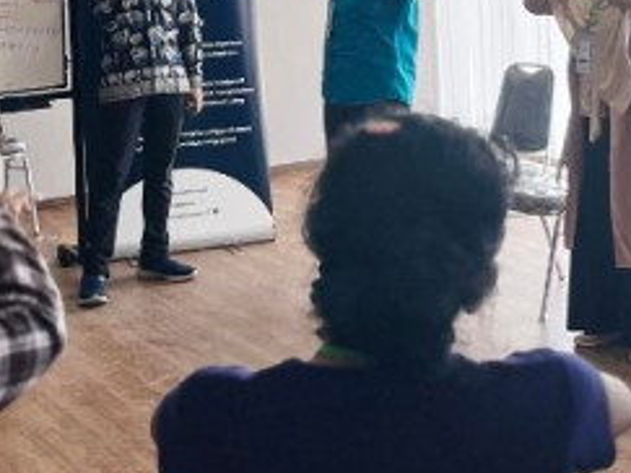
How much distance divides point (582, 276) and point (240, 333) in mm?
1280

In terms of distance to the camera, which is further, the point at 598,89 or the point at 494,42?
the point at 494,42

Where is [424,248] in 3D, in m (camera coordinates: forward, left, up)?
(1.54, -0.10, -0.01)

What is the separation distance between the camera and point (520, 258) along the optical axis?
7.32 meters

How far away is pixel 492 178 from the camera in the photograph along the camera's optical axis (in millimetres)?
1594

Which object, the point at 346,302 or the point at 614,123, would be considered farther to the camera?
the point at 614,123

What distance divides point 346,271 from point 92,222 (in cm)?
540

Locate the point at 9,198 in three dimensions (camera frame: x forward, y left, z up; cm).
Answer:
(195, 33, 4)

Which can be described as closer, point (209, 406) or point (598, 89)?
point (209, 406)

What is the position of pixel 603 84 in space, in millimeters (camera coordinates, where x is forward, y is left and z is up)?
(5491, -904, 477)

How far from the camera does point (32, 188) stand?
8744 millimetres

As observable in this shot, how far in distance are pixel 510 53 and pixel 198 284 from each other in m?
2.91

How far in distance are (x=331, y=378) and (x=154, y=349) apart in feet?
15.1

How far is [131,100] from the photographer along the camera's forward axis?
681cm

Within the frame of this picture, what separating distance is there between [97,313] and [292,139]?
3188mm

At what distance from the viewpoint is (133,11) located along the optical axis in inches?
264

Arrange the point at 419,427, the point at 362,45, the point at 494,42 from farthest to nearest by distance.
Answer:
the point at 494,42 → the point at 362,45 → the point at 419,427

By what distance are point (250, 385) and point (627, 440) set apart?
3443 mm

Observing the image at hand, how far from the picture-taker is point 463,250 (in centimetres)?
157

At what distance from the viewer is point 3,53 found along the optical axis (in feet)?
23.6

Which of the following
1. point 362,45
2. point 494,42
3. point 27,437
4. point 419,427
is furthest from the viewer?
point 494,42

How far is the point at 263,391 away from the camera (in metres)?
1.58

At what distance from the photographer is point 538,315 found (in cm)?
631
